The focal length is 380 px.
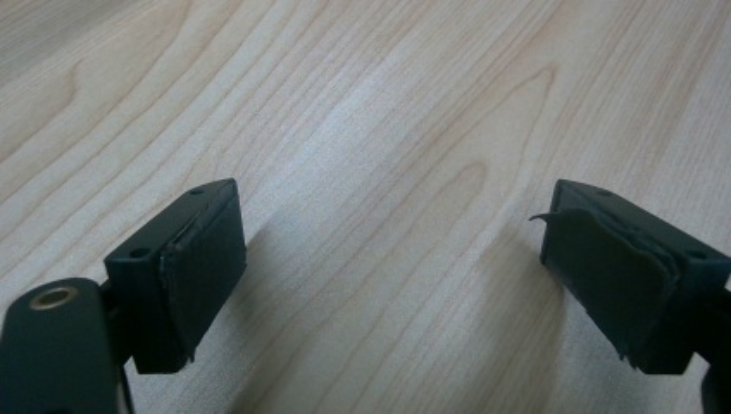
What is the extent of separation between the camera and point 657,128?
0.118 metres

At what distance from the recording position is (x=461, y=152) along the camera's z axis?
114 mm

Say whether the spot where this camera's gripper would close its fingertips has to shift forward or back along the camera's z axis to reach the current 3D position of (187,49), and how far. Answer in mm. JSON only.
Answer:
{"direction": "forward", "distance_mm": 21}

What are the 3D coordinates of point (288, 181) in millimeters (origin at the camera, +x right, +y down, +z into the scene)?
(-23, -7, 110)

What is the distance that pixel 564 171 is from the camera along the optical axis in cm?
11.2

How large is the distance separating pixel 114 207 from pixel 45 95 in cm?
5.3

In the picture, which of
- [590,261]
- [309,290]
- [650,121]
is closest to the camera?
[590,261]

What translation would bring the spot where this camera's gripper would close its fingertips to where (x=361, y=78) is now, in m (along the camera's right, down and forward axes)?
(-0.011, -0.045, 0.015)

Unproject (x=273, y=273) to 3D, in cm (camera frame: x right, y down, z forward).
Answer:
(-2.4, 1.7, 9.9)

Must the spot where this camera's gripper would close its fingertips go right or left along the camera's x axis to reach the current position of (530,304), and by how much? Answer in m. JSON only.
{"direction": "right", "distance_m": 0.032}

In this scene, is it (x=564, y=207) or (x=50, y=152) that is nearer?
(x=564, y=207)

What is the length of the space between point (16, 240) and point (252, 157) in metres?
0.068

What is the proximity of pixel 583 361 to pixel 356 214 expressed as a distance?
0.067 meters

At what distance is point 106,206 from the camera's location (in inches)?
4.21

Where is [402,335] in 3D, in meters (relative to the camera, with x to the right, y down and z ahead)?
(0.009, 0.032, 0.092)

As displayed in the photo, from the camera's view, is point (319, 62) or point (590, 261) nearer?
point (590, 261)

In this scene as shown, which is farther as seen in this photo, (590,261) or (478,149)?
(478,149)

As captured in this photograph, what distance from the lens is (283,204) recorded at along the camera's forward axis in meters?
0.107

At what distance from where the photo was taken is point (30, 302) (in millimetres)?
58

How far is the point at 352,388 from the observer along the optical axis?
87 mm

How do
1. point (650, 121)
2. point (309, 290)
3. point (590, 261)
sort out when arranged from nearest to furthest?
point (590, 261)
point (309, 290)
point (650, 121)

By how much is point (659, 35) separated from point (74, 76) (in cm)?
20.8

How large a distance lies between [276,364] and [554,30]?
0.476 ft

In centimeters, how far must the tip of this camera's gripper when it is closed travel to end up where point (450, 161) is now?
2.2

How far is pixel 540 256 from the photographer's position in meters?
0.101

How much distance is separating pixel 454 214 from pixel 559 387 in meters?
0.049

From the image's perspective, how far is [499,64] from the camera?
0.129 metres
